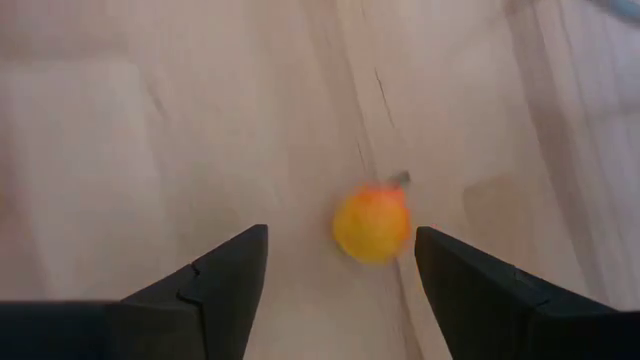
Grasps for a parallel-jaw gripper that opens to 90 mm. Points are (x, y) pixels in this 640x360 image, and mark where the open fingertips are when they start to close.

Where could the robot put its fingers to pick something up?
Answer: [[359, 175], [362, 275]]

